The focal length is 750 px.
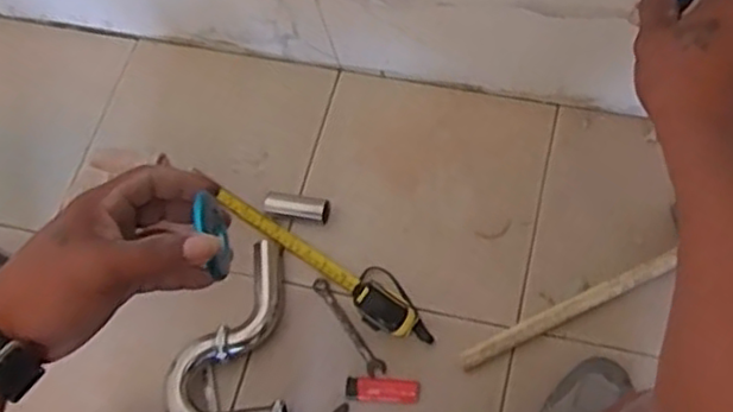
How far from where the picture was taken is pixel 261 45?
1039 mm

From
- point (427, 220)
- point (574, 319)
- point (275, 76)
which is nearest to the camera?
point (574, 319)

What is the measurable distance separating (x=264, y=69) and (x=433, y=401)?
0.51 m

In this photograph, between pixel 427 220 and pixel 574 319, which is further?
pixel 427 220

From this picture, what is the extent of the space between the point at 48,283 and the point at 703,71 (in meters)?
0.39

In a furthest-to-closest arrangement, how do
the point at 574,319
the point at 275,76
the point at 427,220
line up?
the point at 275,76
the point at 427,220
the point at 574,319

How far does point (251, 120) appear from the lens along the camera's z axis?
3.425 ft

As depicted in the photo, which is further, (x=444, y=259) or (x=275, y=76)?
(x=275, y=76)

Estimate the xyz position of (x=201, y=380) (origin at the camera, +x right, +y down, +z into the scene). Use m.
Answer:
(-0.184, 0.198, 0.907)

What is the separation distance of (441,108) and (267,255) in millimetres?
292

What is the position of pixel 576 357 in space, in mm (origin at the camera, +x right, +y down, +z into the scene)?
(243, 175, 852)

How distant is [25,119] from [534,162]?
2.332 ft

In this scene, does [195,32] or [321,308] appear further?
[195,32]

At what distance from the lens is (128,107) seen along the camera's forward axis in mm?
1100

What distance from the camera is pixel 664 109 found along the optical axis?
16.06 inches

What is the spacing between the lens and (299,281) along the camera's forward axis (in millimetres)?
937

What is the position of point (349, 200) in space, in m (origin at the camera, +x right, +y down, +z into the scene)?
(-0.018, -0.008, 0.965)

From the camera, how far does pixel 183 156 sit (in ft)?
3.46

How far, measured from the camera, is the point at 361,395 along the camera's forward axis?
872 mm

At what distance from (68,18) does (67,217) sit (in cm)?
73.0

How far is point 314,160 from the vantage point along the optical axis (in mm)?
997

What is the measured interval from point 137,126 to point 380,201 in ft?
1.24

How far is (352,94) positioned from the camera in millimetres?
1021
